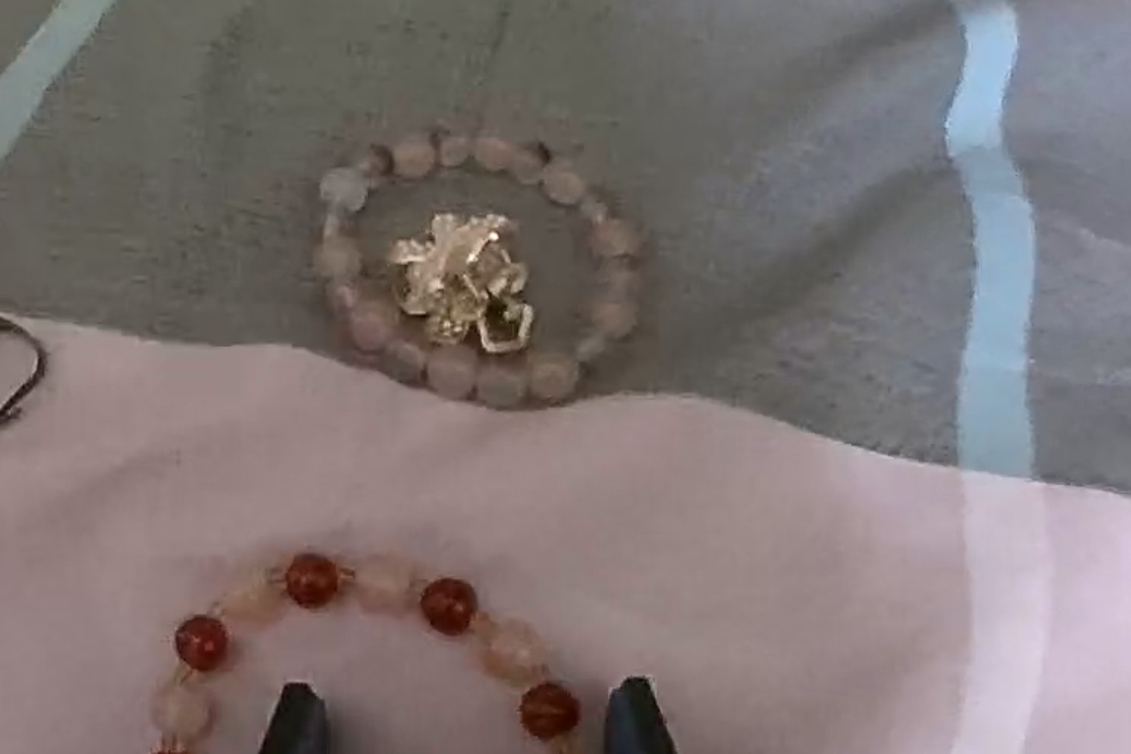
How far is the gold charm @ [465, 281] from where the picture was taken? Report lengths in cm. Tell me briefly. The camera is separated from the gold charm @ [465, 281] by 14.6 centimeters.
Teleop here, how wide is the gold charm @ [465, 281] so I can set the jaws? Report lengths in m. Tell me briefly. Width-wise, the gold charm @ [465, 281] comes in at 0.021 meters.
